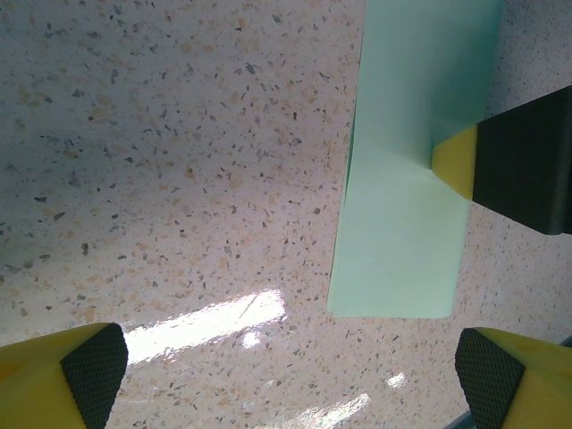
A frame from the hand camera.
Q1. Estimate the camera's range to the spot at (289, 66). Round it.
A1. Close to 0.16 m.

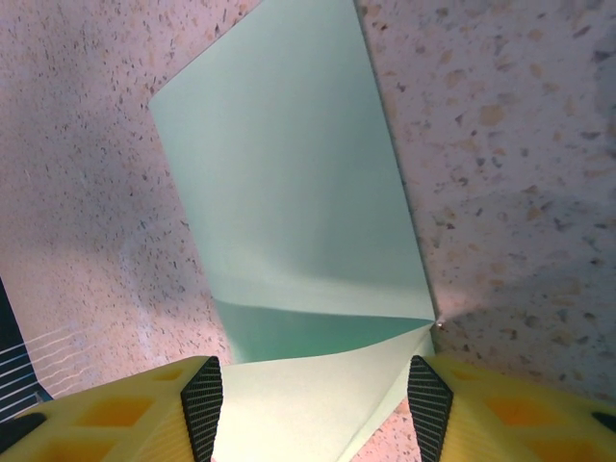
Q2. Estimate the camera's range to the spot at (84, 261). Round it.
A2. Close to 0.27 m.

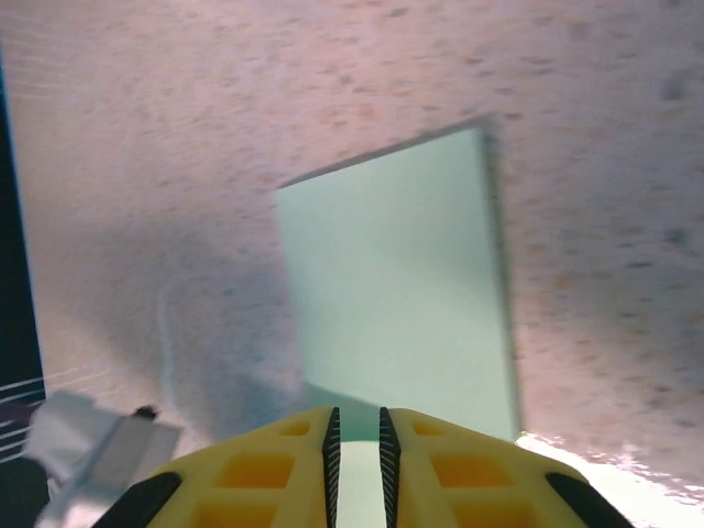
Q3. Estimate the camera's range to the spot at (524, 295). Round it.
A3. Close to 0.12 m.

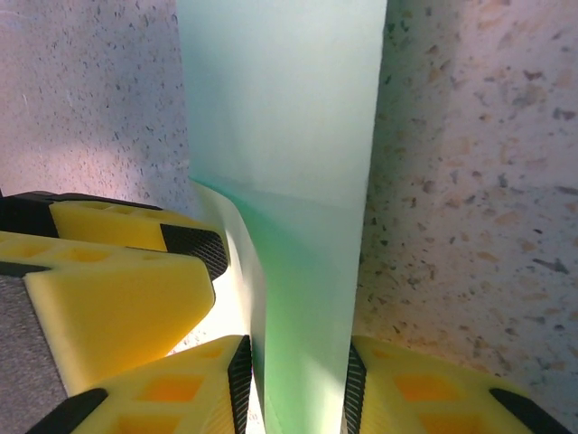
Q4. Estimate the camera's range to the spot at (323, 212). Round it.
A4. Close to 0.10 m.

